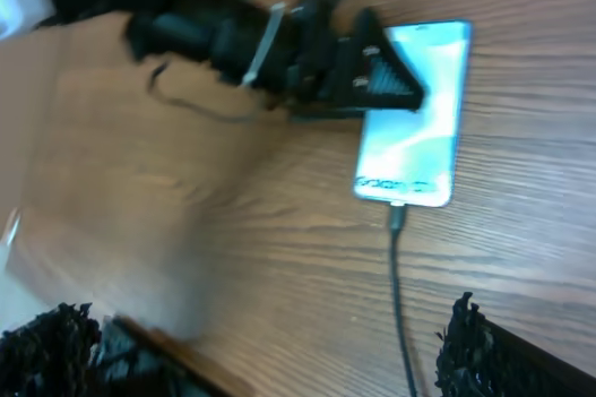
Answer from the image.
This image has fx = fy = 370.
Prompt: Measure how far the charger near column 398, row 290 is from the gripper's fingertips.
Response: about 237 mm

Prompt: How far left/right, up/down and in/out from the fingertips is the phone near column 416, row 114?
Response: right by 123 mm, up by 2 mm, forward by 239 mm

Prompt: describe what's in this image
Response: A phone with a lit screen lies on a wood-grain table with a dark cable plugged into it, while a black robot gripper reaches over it and two ragged black fingertips show at the bottom edge.

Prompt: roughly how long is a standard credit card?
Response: About 8.6 cm

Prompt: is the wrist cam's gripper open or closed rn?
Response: It's open, with a wide gap between the two fingers at the bottom.

